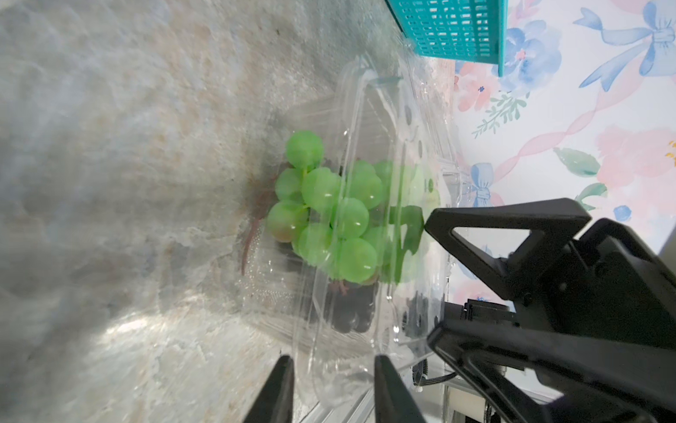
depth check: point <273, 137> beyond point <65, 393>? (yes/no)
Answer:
Yes.
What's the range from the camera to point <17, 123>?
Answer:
Roughly 75mm.
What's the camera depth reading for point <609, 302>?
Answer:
Roughly 125mm.
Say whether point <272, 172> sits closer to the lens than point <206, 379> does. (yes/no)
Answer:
No.
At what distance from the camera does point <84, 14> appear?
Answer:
Roughly 85mm.
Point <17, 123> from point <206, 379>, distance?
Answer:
Roughly 111mm.
